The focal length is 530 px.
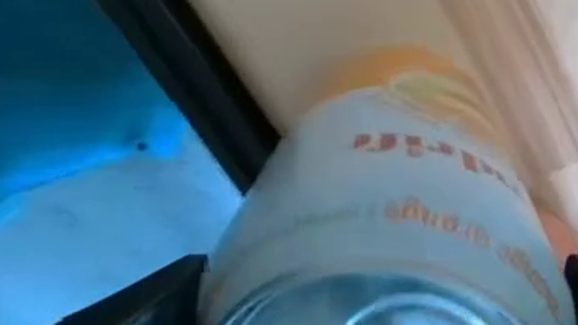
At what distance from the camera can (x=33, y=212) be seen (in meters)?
1.01

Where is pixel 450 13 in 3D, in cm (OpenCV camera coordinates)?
(5.1, -4.6, 16.5)

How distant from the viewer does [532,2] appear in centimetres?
15.8

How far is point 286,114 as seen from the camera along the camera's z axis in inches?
7.49

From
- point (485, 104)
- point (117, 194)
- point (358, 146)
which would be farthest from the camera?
point (117, 194)

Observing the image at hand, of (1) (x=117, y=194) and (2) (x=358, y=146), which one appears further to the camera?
(1) (x=117, y=194)

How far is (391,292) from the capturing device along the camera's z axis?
72 millimetres

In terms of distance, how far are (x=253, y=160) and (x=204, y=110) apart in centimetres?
2.4

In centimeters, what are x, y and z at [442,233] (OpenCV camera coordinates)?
(2.2, 1.0, 7.5)

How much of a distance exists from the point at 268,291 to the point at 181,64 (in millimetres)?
128

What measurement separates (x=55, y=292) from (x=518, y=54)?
109.6 centimetres

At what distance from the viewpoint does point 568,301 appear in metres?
0.08

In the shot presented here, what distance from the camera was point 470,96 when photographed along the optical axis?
0.513 feet

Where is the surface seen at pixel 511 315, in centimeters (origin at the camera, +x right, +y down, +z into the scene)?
(3.1, 2.1, 7.0)

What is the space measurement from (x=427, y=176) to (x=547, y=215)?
0.12m

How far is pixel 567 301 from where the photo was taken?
84mm

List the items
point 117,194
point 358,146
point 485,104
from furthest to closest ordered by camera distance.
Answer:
point 117,194 → point 485,104 → point 358,146

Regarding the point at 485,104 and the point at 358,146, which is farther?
the point at 485,104

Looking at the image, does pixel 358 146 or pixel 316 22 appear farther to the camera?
pixel 316 22

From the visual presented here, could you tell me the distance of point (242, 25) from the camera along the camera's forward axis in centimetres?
18.2

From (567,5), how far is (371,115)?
95 mm

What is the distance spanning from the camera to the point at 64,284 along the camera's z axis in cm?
106.7
